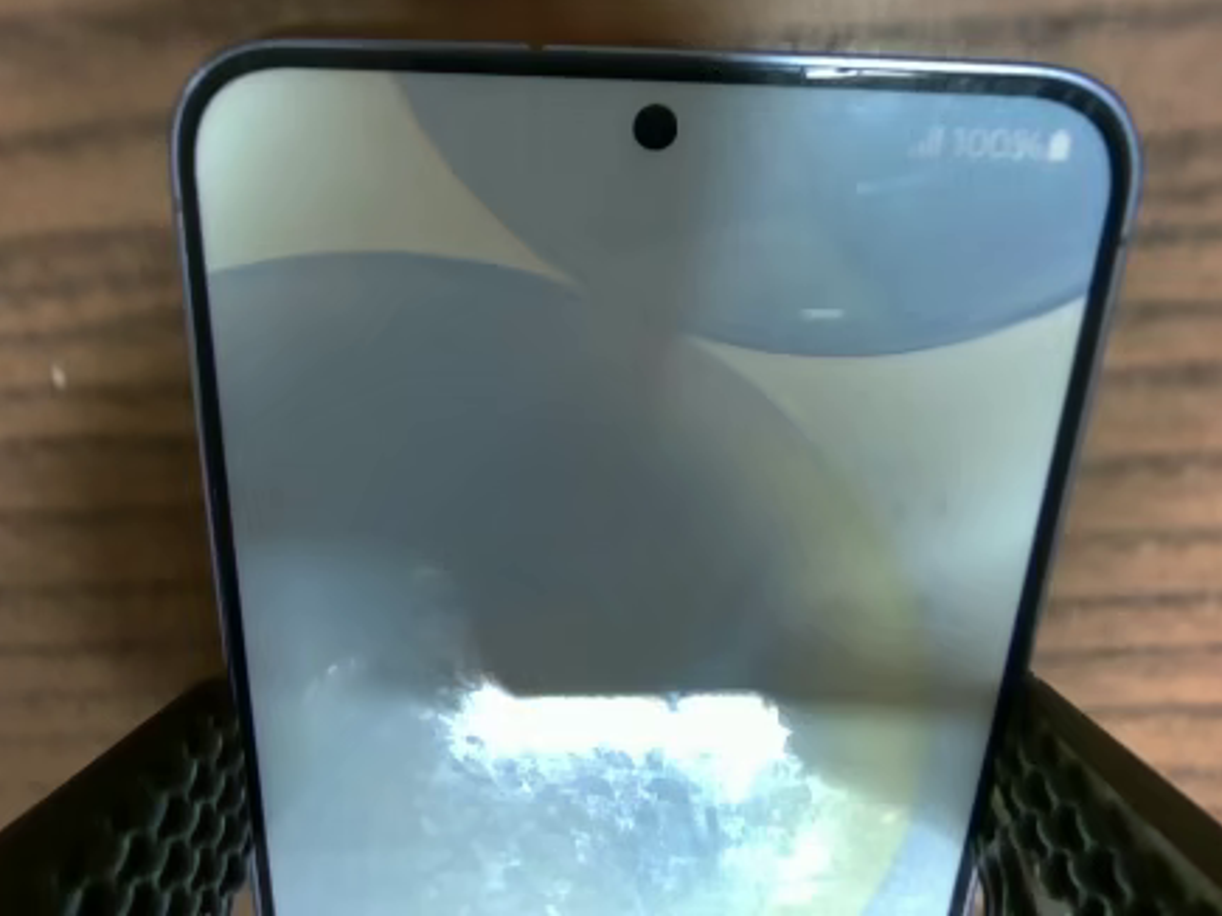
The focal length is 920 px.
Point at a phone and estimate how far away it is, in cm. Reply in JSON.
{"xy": [647, 310], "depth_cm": 7.3}
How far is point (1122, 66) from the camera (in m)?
0.075
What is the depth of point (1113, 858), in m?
0.067
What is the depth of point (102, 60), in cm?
7.6
